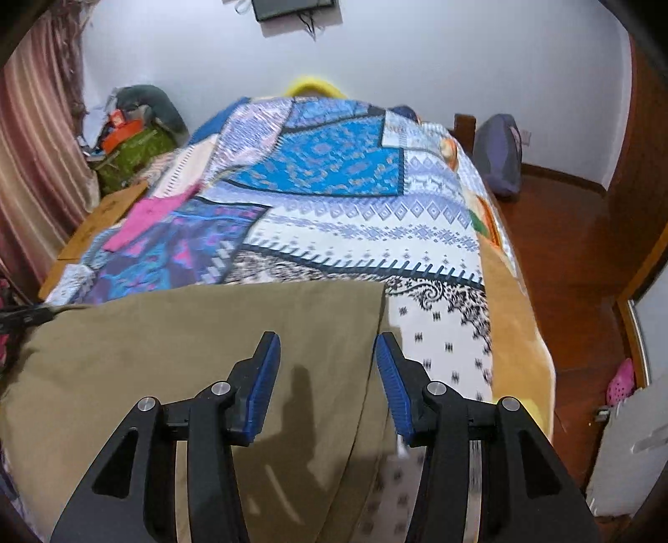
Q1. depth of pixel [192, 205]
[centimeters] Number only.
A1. 28.6

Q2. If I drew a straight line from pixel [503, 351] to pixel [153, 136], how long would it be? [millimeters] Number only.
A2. 1910

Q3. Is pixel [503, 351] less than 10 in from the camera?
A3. Yes.

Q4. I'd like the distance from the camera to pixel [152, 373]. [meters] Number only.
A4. 0.140

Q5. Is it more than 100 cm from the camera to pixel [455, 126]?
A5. No.

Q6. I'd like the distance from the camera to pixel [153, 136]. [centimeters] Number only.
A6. 121.6

